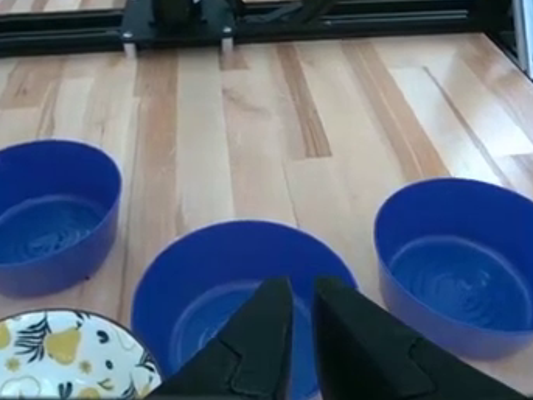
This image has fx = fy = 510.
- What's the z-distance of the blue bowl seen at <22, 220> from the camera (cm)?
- approximately 38.5 centimeters
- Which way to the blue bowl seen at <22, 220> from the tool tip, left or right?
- left
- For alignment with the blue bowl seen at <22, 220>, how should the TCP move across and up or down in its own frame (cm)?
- 19.2 centimeters to the left, 8.2 centimeters down
